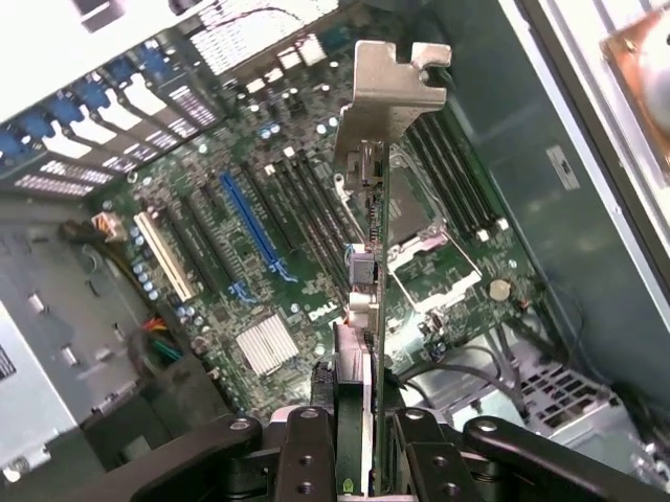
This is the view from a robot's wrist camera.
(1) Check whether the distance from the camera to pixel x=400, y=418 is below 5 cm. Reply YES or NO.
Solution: NO
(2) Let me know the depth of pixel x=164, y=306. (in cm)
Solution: 36.6 cm
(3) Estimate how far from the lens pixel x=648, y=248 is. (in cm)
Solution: 23.0 cm
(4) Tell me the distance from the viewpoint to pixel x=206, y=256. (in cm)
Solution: 37.4 cm
